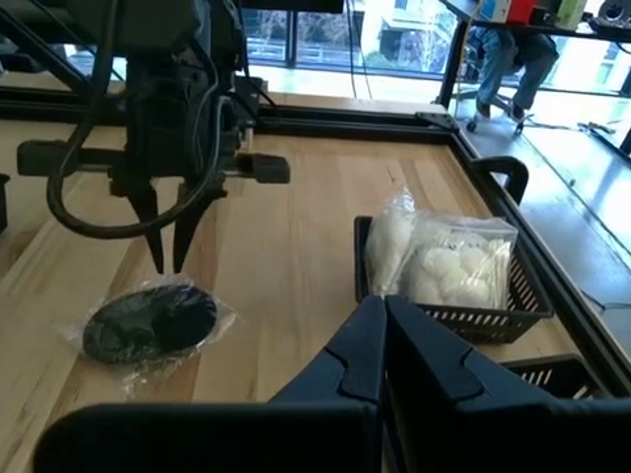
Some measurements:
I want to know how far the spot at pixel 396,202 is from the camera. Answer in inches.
about 14.1 inches
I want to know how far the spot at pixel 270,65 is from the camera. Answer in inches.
about 140.2 inches
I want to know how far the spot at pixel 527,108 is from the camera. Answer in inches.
about 115.8 inches
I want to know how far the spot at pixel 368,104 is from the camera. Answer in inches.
about 29.8 inches
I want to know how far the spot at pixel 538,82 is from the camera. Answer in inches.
about 108.2 inches
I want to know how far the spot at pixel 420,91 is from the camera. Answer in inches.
about 129.3 inches
